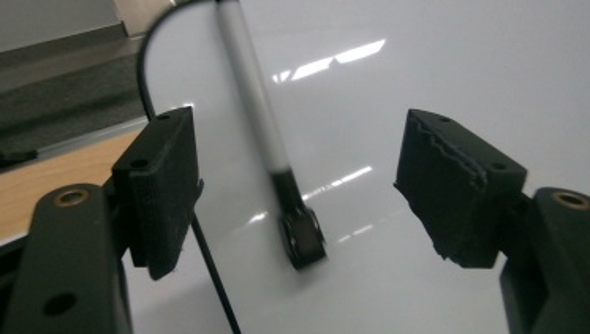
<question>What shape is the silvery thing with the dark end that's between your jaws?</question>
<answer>Long, straight and rod-like</answer>
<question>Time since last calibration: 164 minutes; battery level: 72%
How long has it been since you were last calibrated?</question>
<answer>164 minutes</answer>
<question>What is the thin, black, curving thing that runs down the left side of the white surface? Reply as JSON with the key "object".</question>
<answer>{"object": "cable"}</answer>
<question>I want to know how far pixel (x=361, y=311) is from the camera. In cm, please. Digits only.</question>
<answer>17.2</answer>
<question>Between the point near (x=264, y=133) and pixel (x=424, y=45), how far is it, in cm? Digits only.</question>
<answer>9.8</answer>
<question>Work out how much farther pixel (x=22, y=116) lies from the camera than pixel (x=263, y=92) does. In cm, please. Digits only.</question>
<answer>100.2</answer>
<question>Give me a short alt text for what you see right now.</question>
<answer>A silvery rod with a dark end and a black cable lie on a shiny white surface between two black gripper jaws.</answer>
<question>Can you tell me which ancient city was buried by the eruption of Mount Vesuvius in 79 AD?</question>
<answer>Pompeii was buried by that eruption, along with nearby towns such as Herculaneum.</answer>
